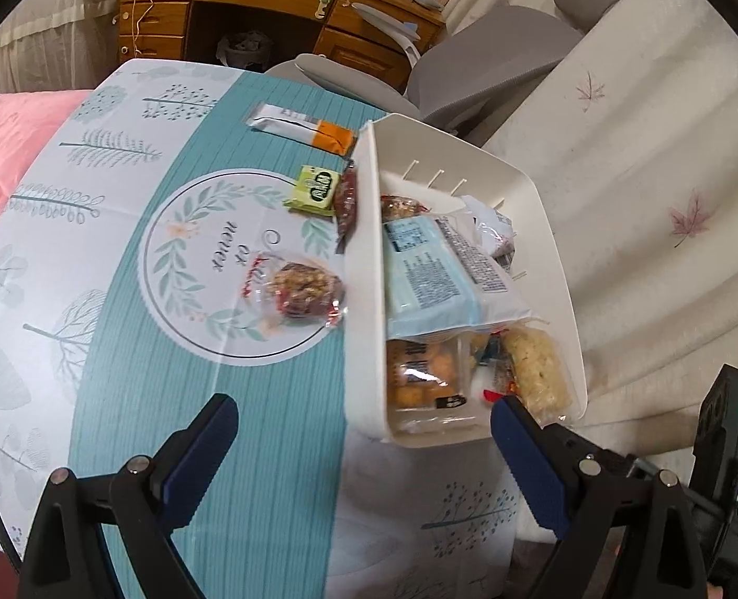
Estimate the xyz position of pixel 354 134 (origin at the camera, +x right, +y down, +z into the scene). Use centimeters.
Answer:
(-1.9, -22.7, 40.0)

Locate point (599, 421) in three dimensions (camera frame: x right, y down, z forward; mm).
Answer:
(238, 122, 251)

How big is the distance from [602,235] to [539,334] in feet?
0.48

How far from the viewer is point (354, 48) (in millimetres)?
851

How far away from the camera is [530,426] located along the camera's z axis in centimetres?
8.6

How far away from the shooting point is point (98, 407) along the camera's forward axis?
0.18 meters

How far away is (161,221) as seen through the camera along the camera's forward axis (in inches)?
9.99

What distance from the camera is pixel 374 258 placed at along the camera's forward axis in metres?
0.23

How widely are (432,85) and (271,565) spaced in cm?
88.8

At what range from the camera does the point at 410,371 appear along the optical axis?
239 mm

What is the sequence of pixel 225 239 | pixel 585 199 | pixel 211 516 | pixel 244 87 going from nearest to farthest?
1. pixel 211 516
2. pixel 225 239
3. pixel 585 199
4. pixel 244 87

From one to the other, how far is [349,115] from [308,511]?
48.3 centimetres

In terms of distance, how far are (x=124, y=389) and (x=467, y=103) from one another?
2.167 feet

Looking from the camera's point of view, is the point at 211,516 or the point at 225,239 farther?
the point at 225,239

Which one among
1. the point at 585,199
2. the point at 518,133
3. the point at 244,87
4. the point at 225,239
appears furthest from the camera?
the point at 518,133

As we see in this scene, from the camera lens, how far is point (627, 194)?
26.1 centimetres

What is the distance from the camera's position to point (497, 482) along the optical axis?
297 millimetres

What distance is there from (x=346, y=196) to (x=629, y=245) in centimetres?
30.2

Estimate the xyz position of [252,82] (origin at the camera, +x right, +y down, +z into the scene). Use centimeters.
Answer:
(-16.6, -31.8, 36.8)

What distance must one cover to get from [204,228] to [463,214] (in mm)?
258

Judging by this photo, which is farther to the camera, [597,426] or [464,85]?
[464,85]

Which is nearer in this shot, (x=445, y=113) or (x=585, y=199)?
(x=585, y=199)

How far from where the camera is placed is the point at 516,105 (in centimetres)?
47.4
